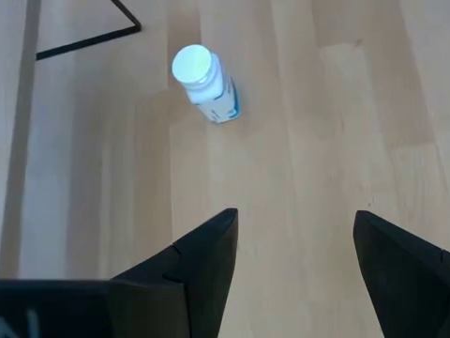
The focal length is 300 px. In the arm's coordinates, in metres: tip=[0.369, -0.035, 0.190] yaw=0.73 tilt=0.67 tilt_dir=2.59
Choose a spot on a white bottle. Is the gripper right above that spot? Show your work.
White bottle: pixel (197, 69)
Spot straight below the gripper: (326, 247)
Error right in the picture: about -0.100 m
Error up in the picture: about 0.152 m
Picture right, in the arm's axes = (cos(yaw), sin(yaw)) = (cos(0.73), sin(0.73)) = (0.745, 0.667)
Picture up, in the arm's axes = (-sin(yaw), cos(yaw)) = (-0.667, 0.745)
Move = error right * picture right + error up * picture up = -0.100 * (0.745, 0.667) + 0.152 * (-0.667, 0.745) = (-0.176, 0.047) m
Target = tip + move = (0.369, -0.035) + (-0.176, 0.047) = (0.193, 0.012) m
Distance to move = sqrt((-0.176)^2 + 0.047^2) = 0.182 m
Lined up (within 0.02 m)? 0.182 >= 0.02, so no
